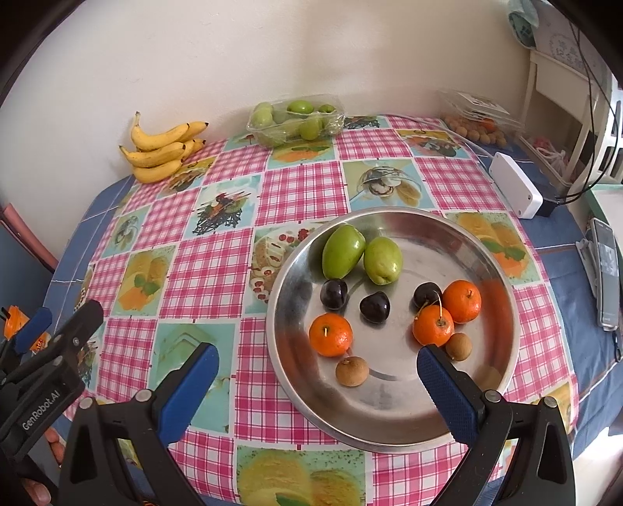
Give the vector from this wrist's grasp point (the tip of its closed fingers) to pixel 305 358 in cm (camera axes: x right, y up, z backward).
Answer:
(-1.0, -3.8, -7.5)

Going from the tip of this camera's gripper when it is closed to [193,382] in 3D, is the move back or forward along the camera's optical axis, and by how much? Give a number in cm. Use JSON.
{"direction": "back", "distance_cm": 5.1}

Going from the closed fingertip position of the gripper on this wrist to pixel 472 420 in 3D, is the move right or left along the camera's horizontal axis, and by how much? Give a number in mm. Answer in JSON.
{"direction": "right", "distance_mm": 49}

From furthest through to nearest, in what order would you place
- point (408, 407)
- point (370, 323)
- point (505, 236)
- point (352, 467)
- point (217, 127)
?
point (217, 127) > point (505, 236) > point (370, 323) > point (408, 407) > point (352, 467)

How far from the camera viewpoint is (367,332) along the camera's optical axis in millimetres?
215

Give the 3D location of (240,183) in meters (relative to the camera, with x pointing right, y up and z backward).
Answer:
(-0.125, 0.152, -0.364)

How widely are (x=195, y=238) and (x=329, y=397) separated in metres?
0.279

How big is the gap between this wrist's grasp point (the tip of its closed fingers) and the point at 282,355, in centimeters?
7.1

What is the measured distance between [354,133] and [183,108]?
41.1cm

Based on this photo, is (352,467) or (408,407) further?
(408,407)

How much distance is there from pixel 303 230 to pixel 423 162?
23.2 centimetres

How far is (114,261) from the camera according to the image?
0.329m

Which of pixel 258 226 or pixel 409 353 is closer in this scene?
pixel 409 353

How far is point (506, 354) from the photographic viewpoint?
15.4 centimetres

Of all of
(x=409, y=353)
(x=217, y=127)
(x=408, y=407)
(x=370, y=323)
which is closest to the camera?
(x=408, y=407)

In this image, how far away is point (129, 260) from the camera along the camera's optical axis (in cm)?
32.0

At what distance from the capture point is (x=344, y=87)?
0.402 metres

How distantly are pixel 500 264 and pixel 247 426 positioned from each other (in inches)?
12.84

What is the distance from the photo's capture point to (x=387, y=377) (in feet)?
0.627

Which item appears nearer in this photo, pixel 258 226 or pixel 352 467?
pixel 352 467

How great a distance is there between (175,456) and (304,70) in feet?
2.187

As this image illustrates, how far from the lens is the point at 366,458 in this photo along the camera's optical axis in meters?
0.153

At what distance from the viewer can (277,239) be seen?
288mm

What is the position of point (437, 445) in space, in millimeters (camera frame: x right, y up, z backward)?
(89, -126, -125)

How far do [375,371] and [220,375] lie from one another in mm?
150

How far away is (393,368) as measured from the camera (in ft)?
0.639

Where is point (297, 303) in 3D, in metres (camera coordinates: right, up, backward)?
(-0.018, -0.028, -0.229)
